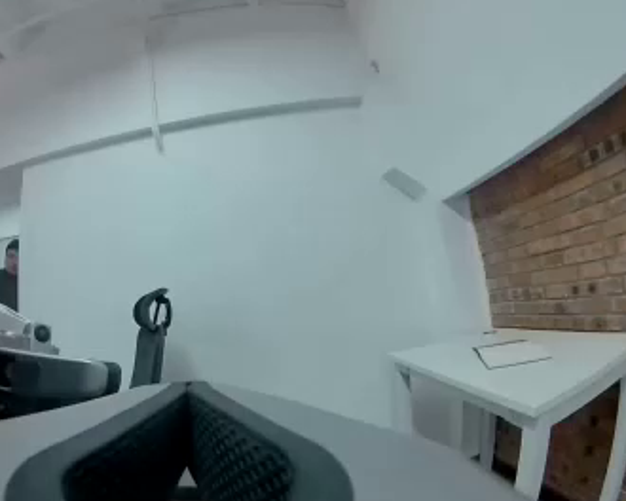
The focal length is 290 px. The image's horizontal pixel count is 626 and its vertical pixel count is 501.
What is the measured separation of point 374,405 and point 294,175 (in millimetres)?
1296

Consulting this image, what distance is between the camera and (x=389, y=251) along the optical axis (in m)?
1.66

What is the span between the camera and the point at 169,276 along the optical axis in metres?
1.37

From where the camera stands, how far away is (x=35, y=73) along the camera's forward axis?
4.513 ft

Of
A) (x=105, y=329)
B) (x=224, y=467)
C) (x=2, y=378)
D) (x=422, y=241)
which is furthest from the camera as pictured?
(x=422, y=241)

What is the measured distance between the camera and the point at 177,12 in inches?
67.13

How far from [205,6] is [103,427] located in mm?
2670

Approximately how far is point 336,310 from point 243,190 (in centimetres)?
81.2

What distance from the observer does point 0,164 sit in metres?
1.20

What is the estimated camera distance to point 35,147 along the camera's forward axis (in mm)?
1292

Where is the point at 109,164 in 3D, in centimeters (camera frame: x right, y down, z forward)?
(-122.0, -56.3, 142.3)

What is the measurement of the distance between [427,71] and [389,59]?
1.206ft

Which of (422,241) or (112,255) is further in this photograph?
(422,241)

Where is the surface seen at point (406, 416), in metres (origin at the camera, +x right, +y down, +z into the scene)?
(0.476, 0.746, 1.306)

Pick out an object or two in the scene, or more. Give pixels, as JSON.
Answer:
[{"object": "white table", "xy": [579, 372]}, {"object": "notebook", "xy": [511, 353]}]

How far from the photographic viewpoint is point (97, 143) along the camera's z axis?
4.642 ft

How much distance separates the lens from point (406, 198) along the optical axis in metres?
1.74

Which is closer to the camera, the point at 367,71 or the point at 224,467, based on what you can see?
the point at 224,467
